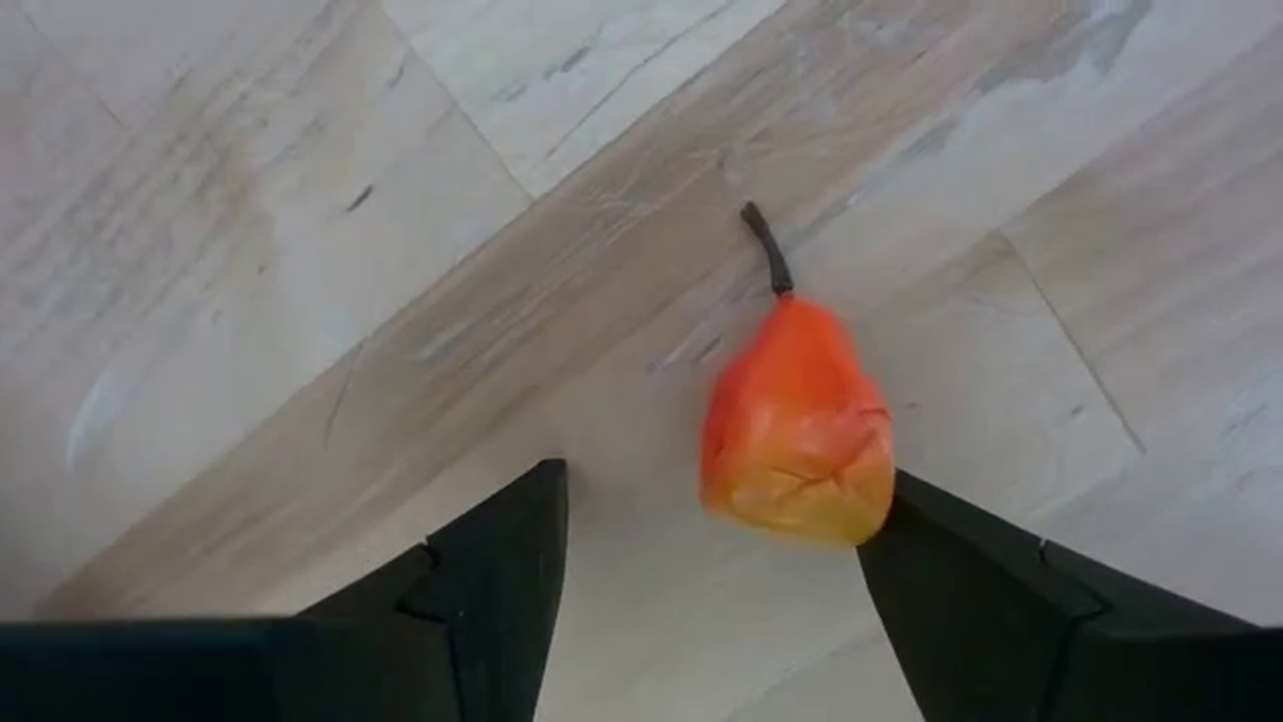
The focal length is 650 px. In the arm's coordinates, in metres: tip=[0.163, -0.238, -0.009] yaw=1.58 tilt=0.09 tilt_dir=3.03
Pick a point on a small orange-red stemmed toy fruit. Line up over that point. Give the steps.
Small orange-red stemmed toy fruit: at (794, 464)
Going straight down, the gripper lands at: (706, 480)
Gap right in the picture ≈ 0.010 m
Gap up in the picture ≈ 0.012 m
Picture right, in the arm's axes = (cos(yaw), sin(yaw)) = (cos(1.58), sin(1.58)) = (-0.009, 1.000)
Picture up, in the arm's axes = (-sin(yaw), cos(yaw)) = (-1.000, -0.009)
Move = gap right × picture right + gap up × picture up = 0.010 × (-0.009, 1.000) + 0.012 × (-1.000, -0.009) = (-0.012, 0.010) m
Goal = tip + move = (0.163, -0.238) + (-0.012, 0.010) = (0.151, -0.228) m
Length of the move = √((-0.012)² + 0.010²) = 0.016 m
Already lined up (within 0.02 m)? 0.016 < 0.02, so yes
